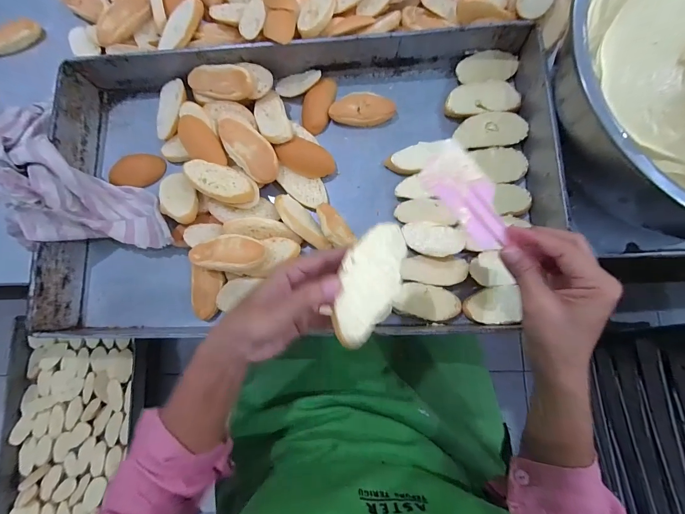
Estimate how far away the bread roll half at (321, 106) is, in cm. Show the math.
Endpoints: (328, 77), (312, 134)
Physical size ≈ 8.2 cm
Size in pixels = √((328 − 312)² + (134 − 77)²) = 59 px
Focal length ≈ 320 px
Depth = focal length × physical size ÷ size in pixels = 320 × 8.2 ÷ 59 = 44.5 cm
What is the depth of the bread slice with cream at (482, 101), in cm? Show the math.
Endpoints: (444, 105), (520, 94)
Physical size ≈ 10.1 cm
Size in pixels = √((520 − 444)² + (105 − 94)²) = 77 px
Depth = focal length × physical size ÷ size in pixels = 320 × 10.1 ÷ 77 = 42.0 cm
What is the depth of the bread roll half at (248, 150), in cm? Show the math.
Endpoints: (217, 121), (276, 178)
Physical size ≈ 10.6 cm
Size in pixels = √((276 − 217)² + (178 − 121)²) = 82 px
Depth = focal length × physical size ÷ size in pixels = 320 × 10.6 ÷ 82 = 41.4 cm
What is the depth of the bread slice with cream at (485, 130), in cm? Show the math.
Endpoints: (453, 133), (529, 127)
Physical size ≈ 9.9 cm
Size in pixels = √((529 − 453)² + (133 − 127)²) = 76 px
Depth = focal length × physical size ÷ size in pixels = 320 × 9.9 ÷ 76 = 41.7 cm
